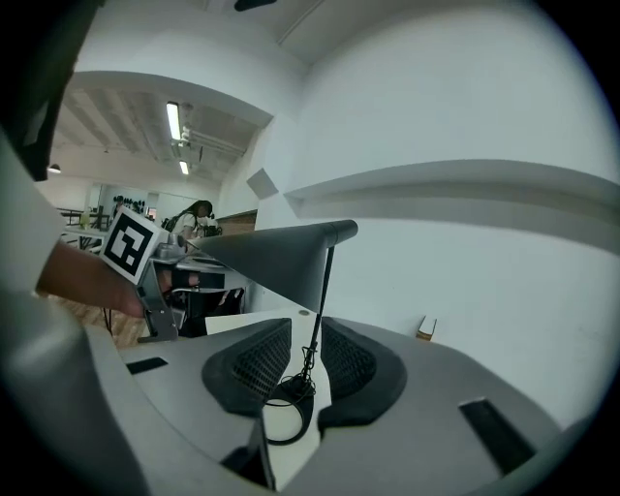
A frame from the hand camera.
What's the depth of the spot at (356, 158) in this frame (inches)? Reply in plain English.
The spot at (356, 158) sits 21.9 inches from the camera.
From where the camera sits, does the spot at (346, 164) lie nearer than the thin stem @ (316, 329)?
no
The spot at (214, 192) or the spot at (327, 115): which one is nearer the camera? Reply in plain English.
Weighing the spot at (214, 192) against the spot at (327, 115) for camera distance, the nearer is the spot at (327, 115).
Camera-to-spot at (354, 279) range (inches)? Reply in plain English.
The spot at (354, 279) lies at roughly 27.2 inches from the camera.
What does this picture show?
It shows a fisheye view of a white room with a grey lamp-like object on a thin dark stem in front of the gripper, and a person in the background.
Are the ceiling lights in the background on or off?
They are on.
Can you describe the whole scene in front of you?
Your camera looks past dark textured gripper pads at a grey cone-shaped shade on a thin dark stem, with a plain white wall behind it. On the left, a black-and-white square marker and part of someone's arm are close by. Beyond them, a wide opening leads to a room with lit ceiling lights and a dark-haired person in a light top.
